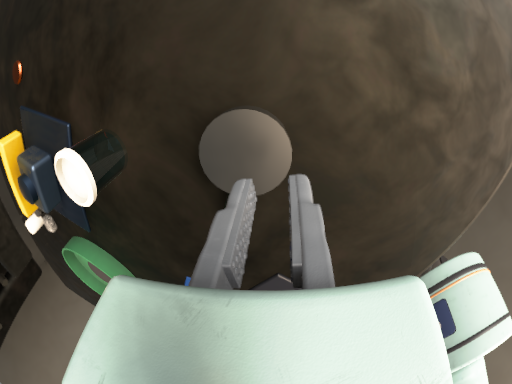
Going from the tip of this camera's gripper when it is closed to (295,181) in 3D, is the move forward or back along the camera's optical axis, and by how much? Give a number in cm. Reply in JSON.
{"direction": "back", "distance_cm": 2.9}

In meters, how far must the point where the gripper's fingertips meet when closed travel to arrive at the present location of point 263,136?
0.036

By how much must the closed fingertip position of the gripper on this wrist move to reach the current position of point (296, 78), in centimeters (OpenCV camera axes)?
(2.1, -7.8, 1.1)

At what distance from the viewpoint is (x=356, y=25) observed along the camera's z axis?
110 mm

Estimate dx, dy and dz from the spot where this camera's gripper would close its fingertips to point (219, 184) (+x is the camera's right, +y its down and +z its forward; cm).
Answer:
(-4.3, 0.6, 4.3)

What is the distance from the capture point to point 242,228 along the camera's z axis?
8.7cm

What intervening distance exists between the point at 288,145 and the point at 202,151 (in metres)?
0.069

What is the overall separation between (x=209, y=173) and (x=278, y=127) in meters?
0.069

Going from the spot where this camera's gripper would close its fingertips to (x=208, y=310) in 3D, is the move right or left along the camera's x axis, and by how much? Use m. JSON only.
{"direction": "left", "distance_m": 0.021}

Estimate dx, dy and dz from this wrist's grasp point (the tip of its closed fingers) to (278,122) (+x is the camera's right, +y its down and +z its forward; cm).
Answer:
(0.6, -4.0, 1.6)

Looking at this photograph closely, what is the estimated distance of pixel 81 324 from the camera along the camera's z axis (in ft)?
4.617

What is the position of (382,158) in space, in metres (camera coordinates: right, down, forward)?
(0.123, -0.032, 0.171)

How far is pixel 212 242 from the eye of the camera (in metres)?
0.077

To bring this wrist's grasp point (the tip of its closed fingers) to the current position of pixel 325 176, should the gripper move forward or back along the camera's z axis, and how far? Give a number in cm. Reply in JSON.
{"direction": "forward", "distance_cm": 5.7}

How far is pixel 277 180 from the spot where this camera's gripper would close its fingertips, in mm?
38

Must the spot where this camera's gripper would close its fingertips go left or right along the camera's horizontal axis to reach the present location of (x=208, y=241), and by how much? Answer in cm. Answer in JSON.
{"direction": "left", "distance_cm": 3.0}

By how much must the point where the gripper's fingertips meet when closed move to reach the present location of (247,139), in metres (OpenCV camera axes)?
(-0.018, -0.028, 0.021)

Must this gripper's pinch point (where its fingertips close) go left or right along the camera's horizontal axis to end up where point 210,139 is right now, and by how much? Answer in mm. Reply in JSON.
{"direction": "left", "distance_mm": 47}

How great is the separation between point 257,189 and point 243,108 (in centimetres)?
6.9

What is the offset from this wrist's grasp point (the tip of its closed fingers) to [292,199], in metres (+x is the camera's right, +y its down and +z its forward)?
(0.005, 0.016, -0.041)
